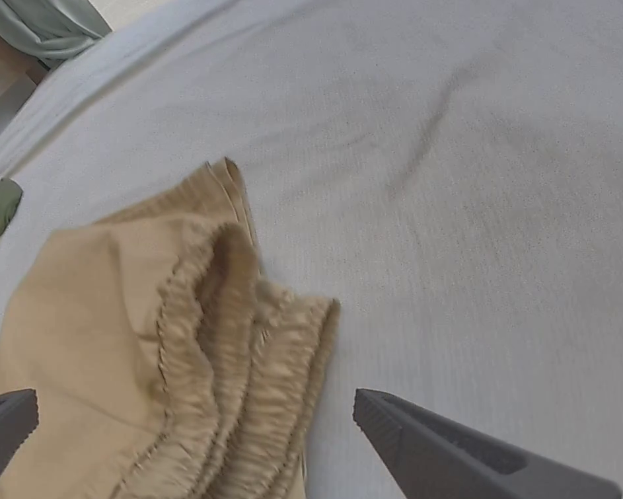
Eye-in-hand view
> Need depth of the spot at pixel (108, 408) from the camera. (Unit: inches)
about 5.8 inches
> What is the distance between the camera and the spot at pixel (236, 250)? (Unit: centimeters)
about 15.2 centimeters
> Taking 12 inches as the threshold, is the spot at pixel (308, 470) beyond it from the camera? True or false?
false
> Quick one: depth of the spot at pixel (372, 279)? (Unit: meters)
about 0.175 meters
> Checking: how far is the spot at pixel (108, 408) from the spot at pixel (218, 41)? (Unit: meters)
about 0.479 meters
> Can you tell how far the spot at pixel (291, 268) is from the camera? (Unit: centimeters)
about 19.2 centimeters
